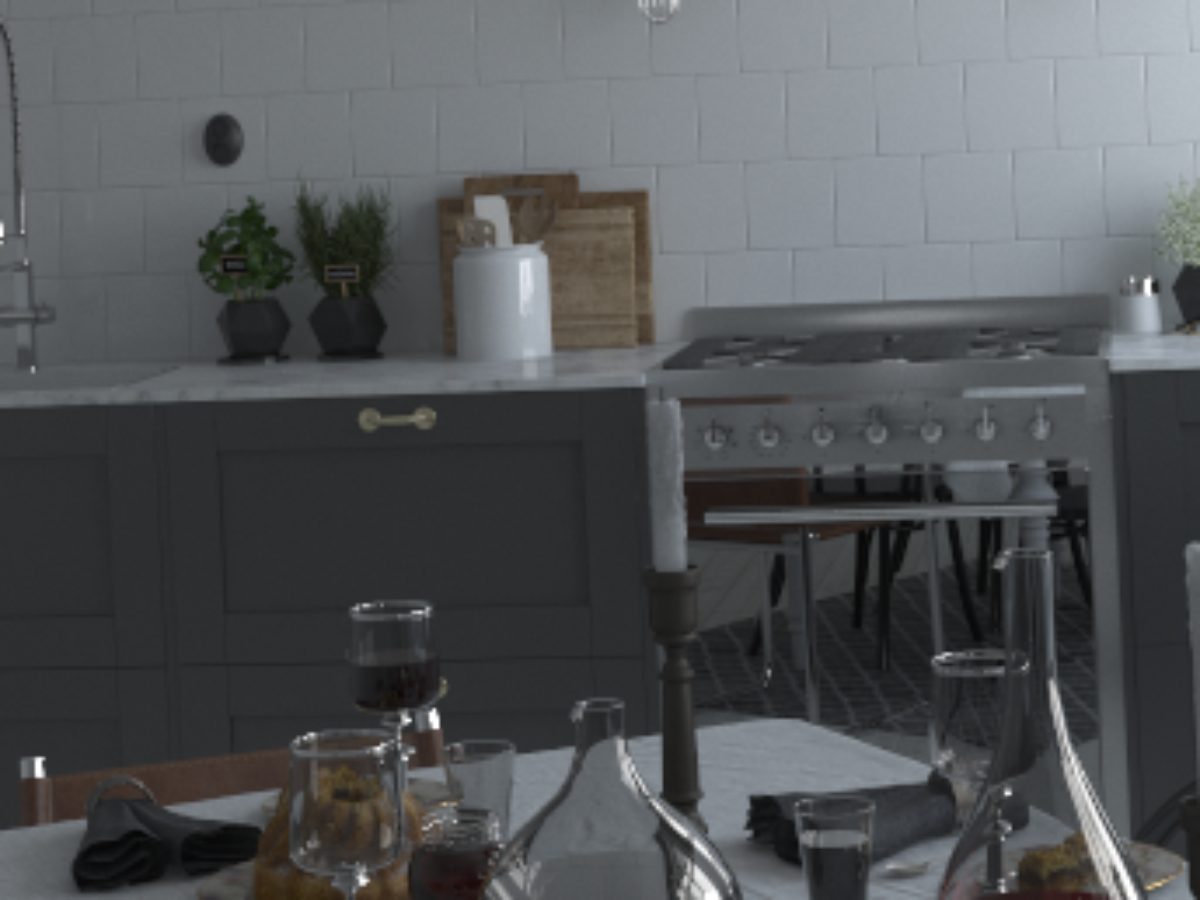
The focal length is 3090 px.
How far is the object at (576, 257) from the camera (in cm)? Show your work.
Opposite edges: (443, 285), (646, 285)
Actual size ~ 38.1 cm
Apparent size = 646 - 443 = 203 px
Distance from the camera = focal length * actual size / apparent size = 3090 * 38.1 / 203 = 579.9 cm
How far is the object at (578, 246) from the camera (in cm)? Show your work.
Opposite edges: (439, 260), (654, 260)
Actual size ~ 40.4 cm
Apparent size = 654 - 439 = 215 px
Distance from the camera = focal length * actual size / apparent size = 3090 * 40.4 / 215 = 580.6 cm
